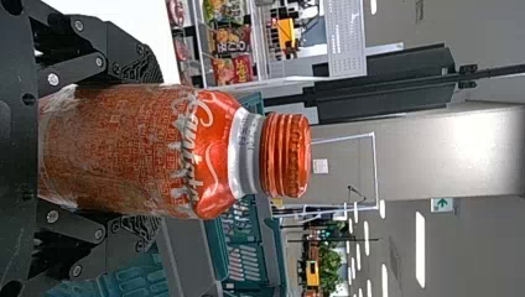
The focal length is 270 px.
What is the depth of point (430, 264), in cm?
380.0
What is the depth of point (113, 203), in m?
0.130
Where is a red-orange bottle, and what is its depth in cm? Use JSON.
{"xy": [136, 149], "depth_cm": 11.7}
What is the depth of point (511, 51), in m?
2.148
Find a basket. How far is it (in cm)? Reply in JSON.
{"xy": [244, 248], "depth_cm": 58.7}
